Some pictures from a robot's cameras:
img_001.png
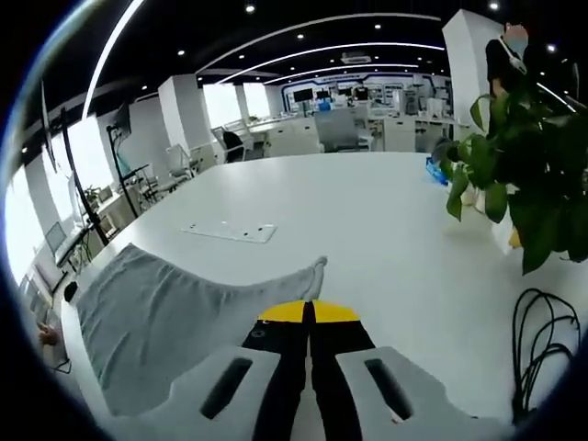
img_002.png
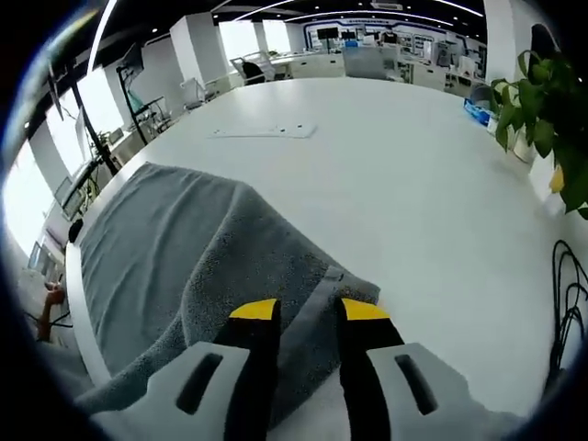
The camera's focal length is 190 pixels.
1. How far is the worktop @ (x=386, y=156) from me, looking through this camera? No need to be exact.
0.25 m
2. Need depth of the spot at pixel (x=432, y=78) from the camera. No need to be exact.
1.45 m
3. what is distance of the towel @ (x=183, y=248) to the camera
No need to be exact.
0.19 m
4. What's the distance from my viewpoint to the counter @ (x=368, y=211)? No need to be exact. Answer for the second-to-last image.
0.41 m
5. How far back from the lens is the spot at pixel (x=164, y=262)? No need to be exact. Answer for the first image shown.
0.35 m
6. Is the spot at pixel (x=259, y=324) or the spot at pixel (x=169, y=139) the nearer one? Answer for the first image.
the spot at pixel (x=259, y=324)
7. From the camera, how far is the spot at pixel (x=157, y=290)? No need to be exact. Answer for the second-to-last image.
0.28 m
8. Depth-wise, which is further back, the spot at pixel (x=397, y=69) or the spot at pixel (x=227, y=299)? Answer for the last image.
the spot at pixel (x=397, y=69)
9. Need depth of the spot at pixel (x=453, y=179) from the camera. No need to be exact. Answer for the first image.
0.27 m
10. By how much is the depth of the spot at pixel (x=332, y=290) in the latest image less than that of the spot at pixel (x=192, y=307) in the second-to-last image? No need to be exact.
0.13 m
